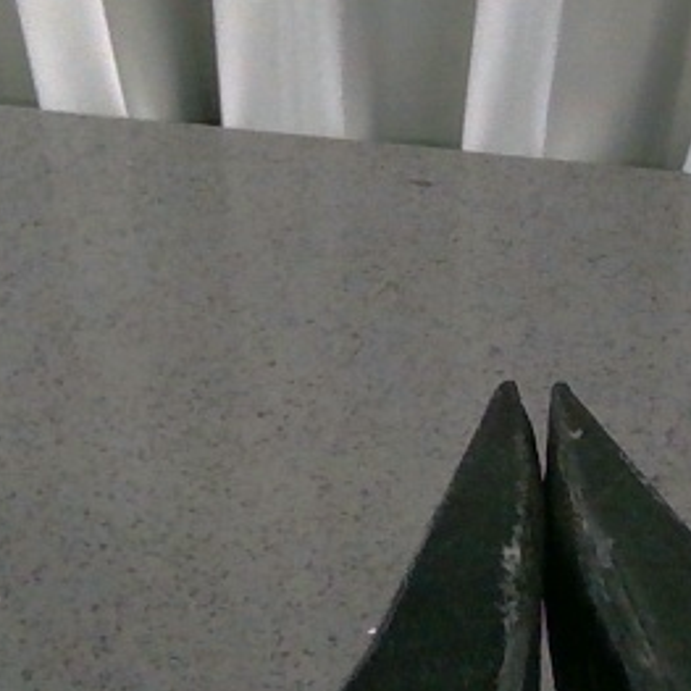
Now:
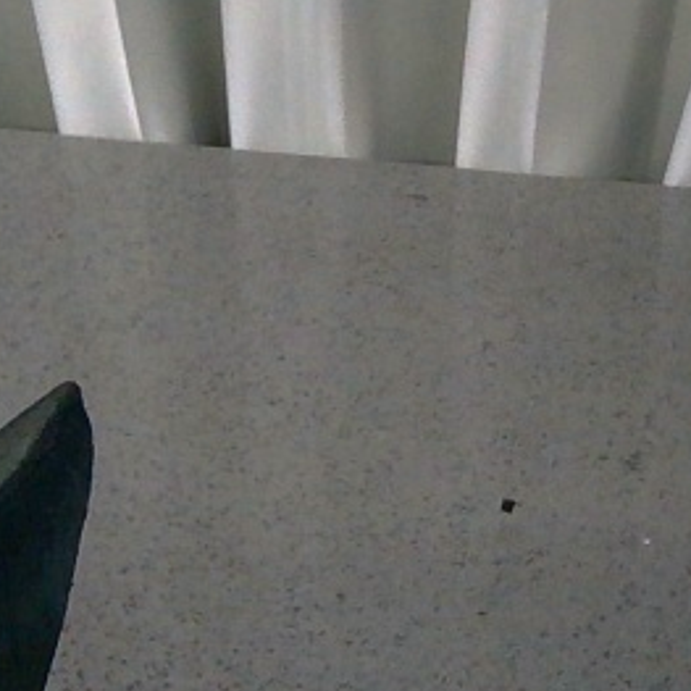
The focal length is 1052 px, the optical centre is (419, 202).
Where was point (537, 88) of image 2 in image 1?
[550, 67]
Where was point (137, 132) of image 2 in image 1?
[122, 108]
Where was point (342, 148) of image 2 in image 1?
[340, 127]
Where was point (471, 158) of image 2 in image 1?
[478, 140]
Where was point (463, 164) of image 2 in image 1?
[470, 146]
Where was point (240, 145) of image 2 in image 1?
[231, 123]
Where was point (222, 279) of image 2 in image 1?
[208, 273]
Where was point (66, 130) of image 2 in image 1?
[46, 104]
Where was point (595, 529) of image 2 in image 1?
hidden
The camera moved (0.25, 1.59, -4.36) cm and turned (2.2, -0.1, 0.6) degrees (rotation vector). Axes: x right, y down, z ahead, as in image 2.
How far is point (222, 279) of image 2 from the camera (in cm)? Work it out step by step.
Same point in image 1: (208, 273)
Lens distortion: small
With the camera's turn undone = (208, 273) rotated by (-2.2, 0.1, -0.6) degrees = (210, 316)
Shift in y = 316 − 279 = 37 px
Pixels from centre = 316 − 202 = 114 px
Depth = (focal length × move down − pixels from centre × move ahead) ÷ shift = (1052 × 1.59 − 114 × (-4.36)) ÷ 37 = (1672.68 − (-497.04)) ÷ 37 = 2169.72 ÷ 37 = 58.6 cm
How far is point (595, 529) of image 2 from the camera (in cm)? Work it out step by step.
Same point in image 1: hidden, so can't triangulate
Depth by eye ≈ 43.4 cm
